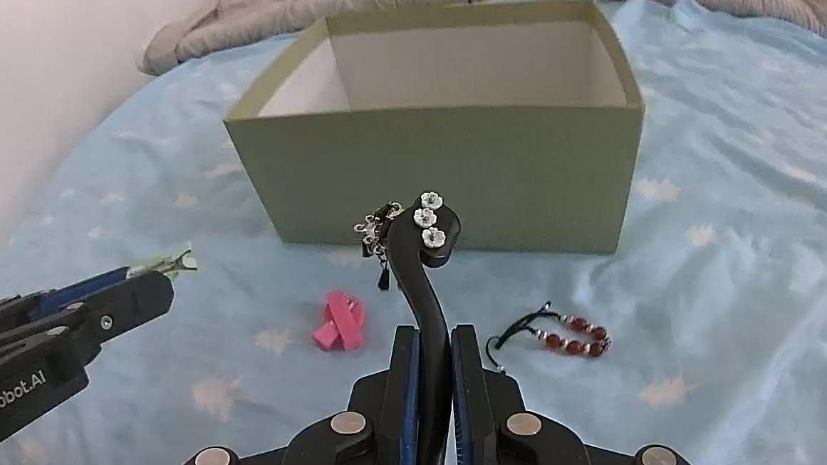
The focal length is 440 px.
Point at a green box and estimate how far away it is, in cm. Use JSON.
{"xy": [510, 108], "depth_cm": 20.0}
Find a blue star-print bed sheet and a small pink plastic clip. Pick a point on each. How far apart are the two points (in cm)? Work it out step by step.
Blue star-print bed sheet: at (795, 298), depth ≈ 19.8 cm
Small pink plastic clip: at (344, 314), depth ≈ 23.6 cm
Difference across the image ≈ 27.3 cm
Depth difference = 23.6 − 19.8 = 3.8 cm
Distance = √(difference across the image² + depth difference²) = √(27.3² + 3.8²) = 27.6 cm
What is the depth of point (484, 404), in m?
0.083
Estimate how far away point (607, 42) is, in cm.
26.7
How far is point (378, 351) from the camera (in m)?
0.230
